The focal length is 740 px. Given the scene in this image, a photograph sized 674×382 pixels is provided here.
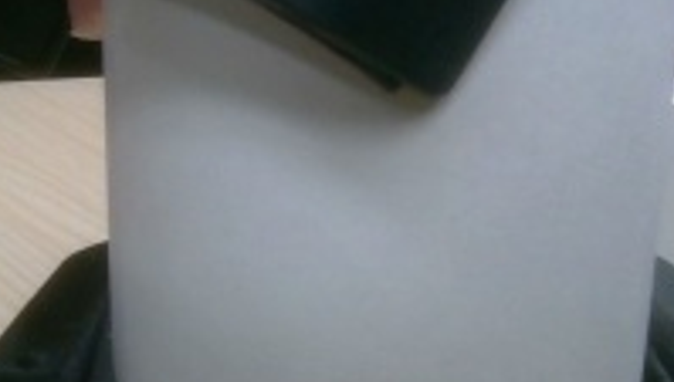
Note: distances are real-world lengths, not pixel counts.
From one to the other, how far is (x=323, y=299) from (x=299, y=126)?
12mm

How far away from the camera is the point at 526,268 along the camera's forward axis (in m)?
0.055

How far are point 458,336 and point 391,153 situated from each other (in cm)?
1.5

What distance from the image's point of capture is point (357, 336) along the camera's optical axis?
0.053 m

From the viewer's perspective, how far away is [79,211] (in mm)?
364

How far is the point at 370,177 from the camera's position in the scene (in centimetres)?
5.1

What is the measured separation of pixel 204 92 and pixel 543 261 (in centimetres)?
2.8

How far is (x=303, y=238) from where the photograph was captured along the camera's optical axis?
0.053 meters

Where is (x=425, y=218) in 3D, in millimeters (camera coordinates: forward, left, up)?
(52, -6, -2)

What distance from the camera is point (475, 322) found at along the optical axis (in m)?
0.054

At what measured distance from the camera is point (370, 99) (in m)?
0.050

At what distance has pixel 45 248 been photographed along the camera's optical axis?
325 millimetres

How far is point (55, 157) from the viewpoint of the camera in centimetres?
41.9

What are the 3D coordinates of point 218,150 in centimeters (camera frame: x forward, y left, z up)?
(5.4, 0.9, 0.3)

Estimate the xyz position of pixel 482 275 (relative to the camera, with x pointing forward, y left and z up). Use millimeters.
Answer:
(54, -10, -6)
